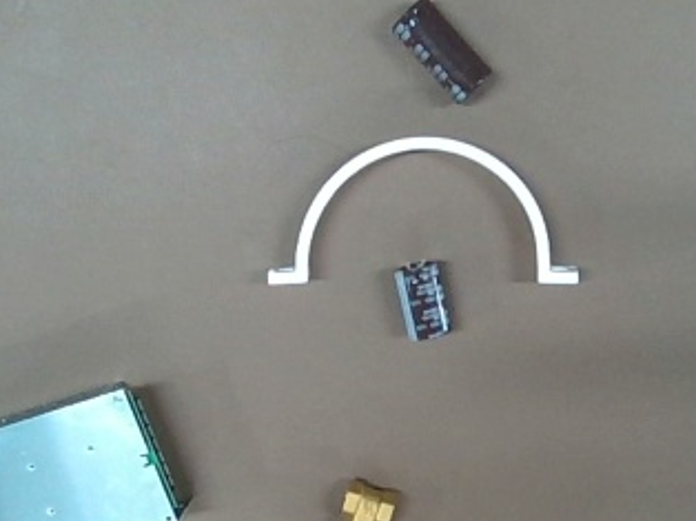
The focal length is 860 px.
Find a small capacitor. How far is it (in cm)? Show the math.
Pixel: (417, 280)
Edges: (415, 262), (430, 338)
Size in the image = sqrt((430 - 415)^2 + (338 - 262)^2) = 77 px
True size: about 5.0 cm
Distance from the camera = focal length * true size / size in the image = 860 * 5.0 / 77 = 55.8 cm
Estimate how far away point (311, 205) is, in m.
0.561
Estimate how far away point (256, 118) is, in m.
0.549
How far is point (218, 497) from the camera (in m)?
0.607
